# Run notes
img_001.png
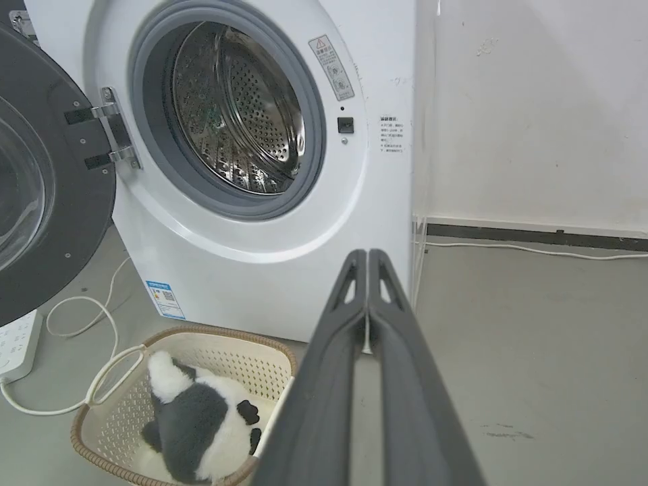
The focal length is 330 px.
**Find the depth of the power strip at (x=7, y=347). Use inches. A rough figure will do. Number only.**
33

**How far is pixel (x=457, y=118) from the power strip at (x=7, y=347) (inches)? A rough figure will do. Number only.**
50

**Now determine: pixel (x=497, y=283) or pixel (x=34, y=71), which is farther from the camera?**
pixel (x=497, y=283)

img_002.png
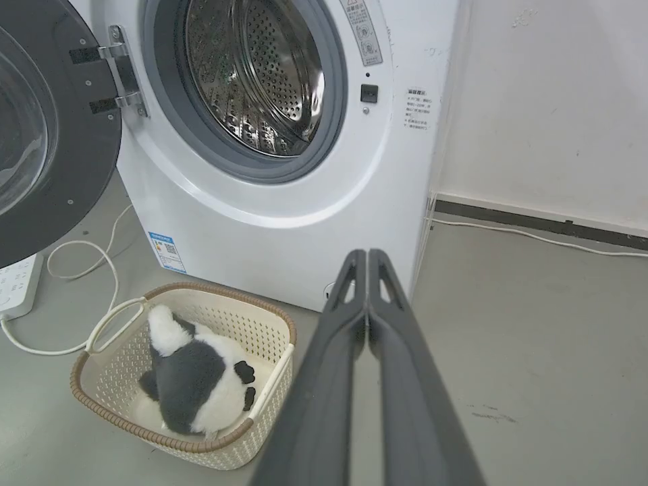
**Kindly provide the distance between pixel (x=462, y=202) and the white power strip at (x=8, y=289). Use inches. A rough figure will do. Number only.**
47

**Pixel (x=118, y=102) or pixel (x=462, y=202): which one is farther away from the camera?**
pixel (x=462, y=202)

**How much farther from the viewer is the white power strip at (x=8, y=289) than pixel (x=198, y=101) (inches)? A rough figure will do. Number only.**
8

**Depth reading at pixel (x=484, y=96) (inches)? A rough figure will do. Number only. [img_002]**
33

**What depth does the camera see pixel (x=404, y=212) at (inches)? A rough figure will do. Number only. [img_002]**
20

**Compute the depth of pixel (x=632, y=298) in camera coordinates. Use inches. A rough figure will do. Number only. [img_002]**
29

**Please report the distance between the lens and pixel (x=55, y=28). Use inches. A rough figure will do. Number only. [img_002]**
19

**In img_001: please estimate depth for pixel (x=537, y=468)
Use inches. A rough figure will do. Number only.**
18

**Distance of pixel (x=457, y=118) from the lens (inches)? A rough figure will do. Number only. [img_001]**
34

